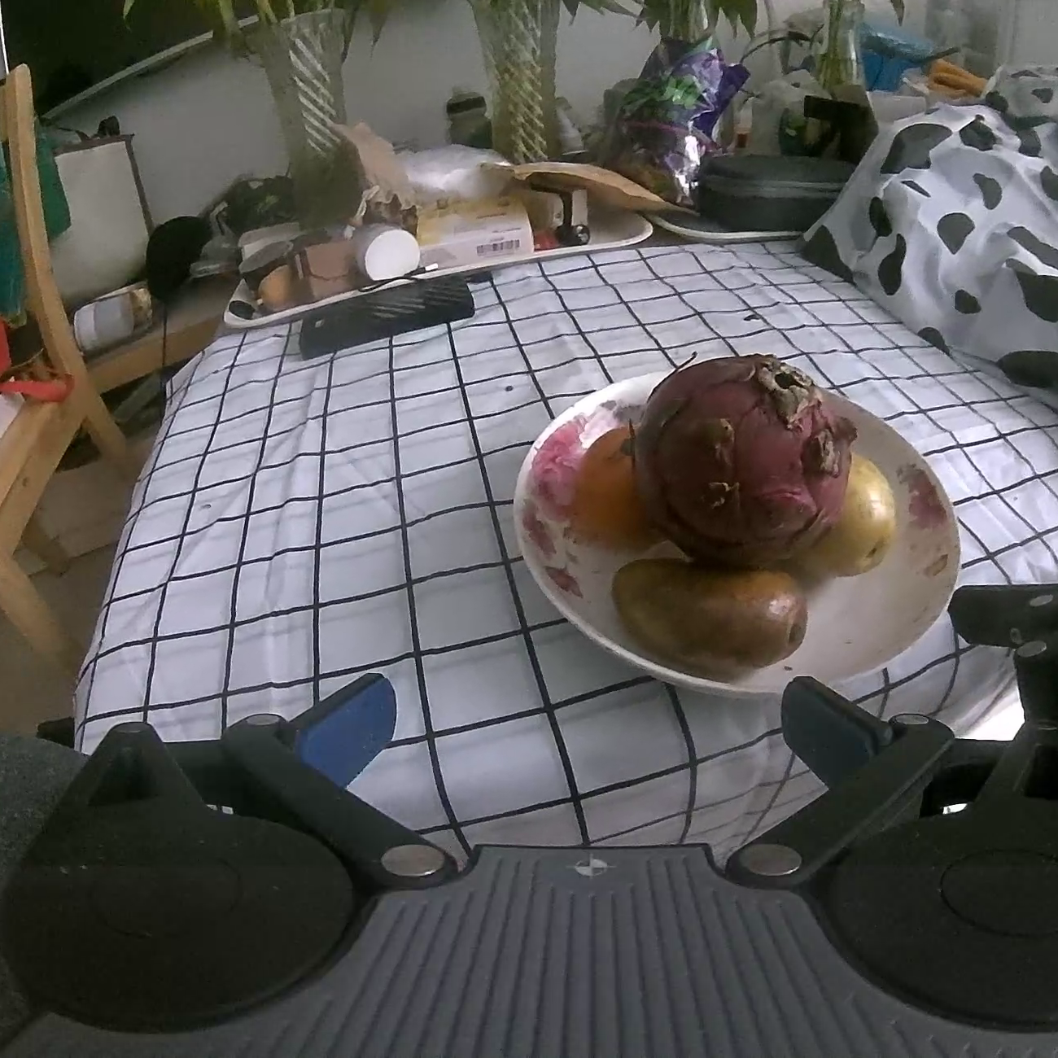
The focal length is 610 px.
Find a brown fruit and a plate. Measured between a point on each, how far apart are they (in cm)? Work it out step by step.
Brown fruit: pixel (705, 618), depth ≈ 19.9 cm
Plate: pixel (867, 618), depth ≈ 23.4 cm
Difference in the image plane ≈ 7.8 cm
Depth difference = 23.4 - 19.9 = 3.5 cm
Total distance = √(difference in the image plane² + depth difference²) = √(7.8² + 3.5²) = 8.5 cm
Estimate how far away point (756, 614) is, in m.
0.196
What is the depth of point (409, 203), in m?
0.498
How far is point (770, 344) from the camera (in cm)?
40.2
